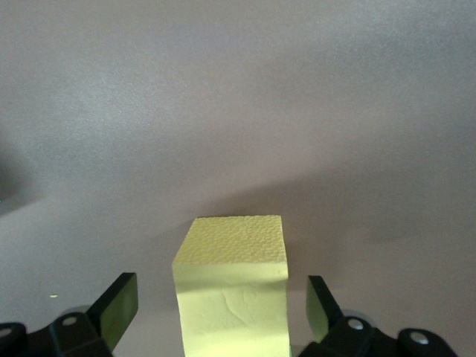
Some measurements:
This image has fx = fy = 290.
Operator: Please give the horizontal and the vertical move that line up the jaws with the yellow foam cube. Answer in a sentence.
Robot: The move is 0.2 inches to the right and 0.9 inches up.
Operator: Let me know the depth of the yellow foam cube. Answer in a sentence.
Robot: I'd say 5.7 inches.
